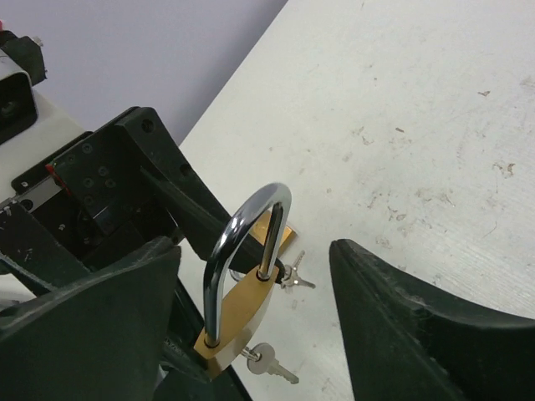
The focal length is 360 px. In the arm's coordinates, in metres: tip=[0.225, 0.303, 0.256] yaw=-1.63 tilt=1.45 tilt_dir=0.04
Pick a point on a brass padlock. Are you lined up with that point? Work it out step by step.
Brass padlock: pixel (234, 313)
Going straight down, the gripper lands at: (270, 254)
Error right in the picture ~ -0.029 m
Error up in the picture ~ -0.019 m
Picture right, in the arm's axes = (cos(yaw), sin(yaw)) = (cos(-1.63), sin(-1.63)) = (-0.059, -0.998)
Picture up, in the arm's axes = (-sin(yaw), cos(yaw)) = (0.998, -0.059)
Move = error right * picture right + error up * picture up = -0.029 * (-0.059, -0.998) + (-0.019) * (0.998, -0.059) = (-0.017, 0.030) m
Target = tip + move = (0.225, 0.303) + (-0.017, 0.030) = (0.208, 0.333) m
Length of the move = sqrt((-0.017)**2 + 0.030**2) = 0.034 m
Lined up (within 0.02 m)? 0.034 >= 0.02, so no
